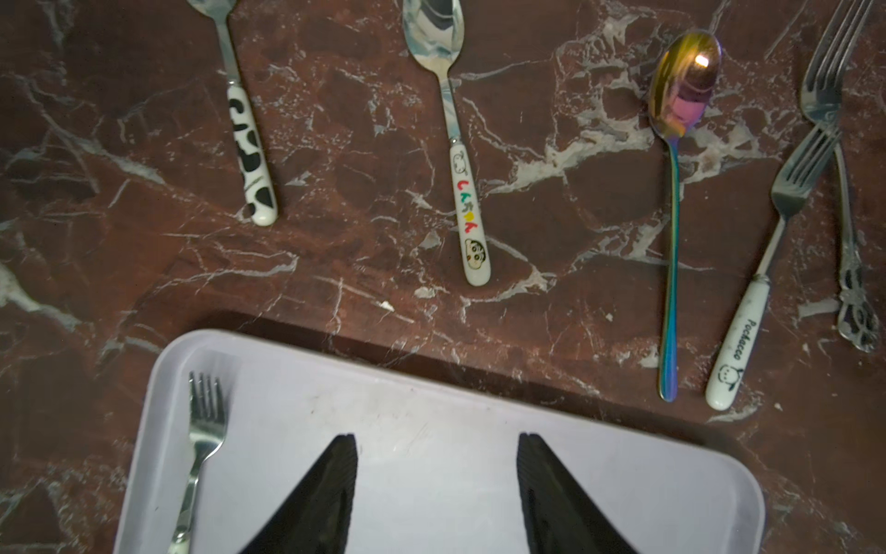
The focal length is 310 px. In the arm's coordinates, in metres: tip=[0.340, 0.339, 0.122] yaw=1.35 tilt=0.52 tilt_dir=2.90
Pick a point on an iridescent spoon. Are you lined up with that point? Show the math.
Iridescent spoon: pixel (681, 95)
Spot straight below the gripper: (435, 365)
Error right in the image ≈ 0.148 m
Error up in the image ≈ 0.155 m
Image right, in the arm's axes = (cos(yaw), sin(yaw)) = (cos(1.35), sin(1.35)) = (0.219, 0.976)
Image up, in the arm's axes = (-sin(yaw), cos(yaw)) = (-0.976, 0.219)
Move = error right · image right + error up · image up = 0.148 · (0.219, 0.976) + 0.155 · (-0.976, 0.219) = (-0.119, 0.178) m
Goal = tip + move = (0.340, 0.339) + (-0.119, 0.178) = (0.221, 0.517) m
Length of the move = √((-0.119)² + 0.178²) = 0.214 m
Lined up (within 0.02 m)? 0.214 ≥ 0.02, so no
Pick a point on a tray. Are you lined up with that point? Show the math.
Tray: pixel (478, 407)
Spot straight below the gripper: (435, 365)
Error right in the image ≈ 0.028 m
Error up in the image ≈ -0.024 m
Image right, in the arm's axes = (cos(yaw), sin(yaw)) = (cos(1.35), sin(1.35)) = (0.219, 0.976)
Image up, in the arm's axes = (-sin(yaw), cos(yaw)) = (-0.976, 0.219)
Move = error right · image right + error up · image up = 0.028 · (0.219, 0.976) + (-0.024) · (-0.976, 0.219) = (0.030, 0.022) m
Goal = tip + move = (0.340, 0.339) + (0.030, 0.022) = (0.370, 0.361) m
Length of the move = √(0.030² + 0.022²) = 0.037 m
Lined up (within 0.02 m)? 0.037 ≥ 0.02, so no
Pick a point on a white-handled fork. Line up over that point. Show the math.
White-handled fork: pixel (741, 340)
Spot straight below the gripper: (435, 365)
Error right in the image ≈ 0.191 m
Error up in the image ≈ 0.017 m
Image right, in the arm's axes = (cos(yaw), sin(yaw)) = (cos(1.35), sin(1.35)) = (0.219, 0.976)
Image up, in the arm's axes = (-sin(yaw), cos(yaw)) = (-0.976, 0.219)
Move = error right · image right + error up · image up = 0.191 · (0.219, 0.976) + 0.017 · (-0.976, 0.219) = (0.025, 0.190) m
Goal = tip + move = (0.340, 0.339) + (0.025, 0.190) = (0.365, 0.529) m
Length of the move = √(0.025² + 0.190²) = 0.192 m
Lined up to begin with (within 0.02 m)? 0.192 ≥ 0.02, so no
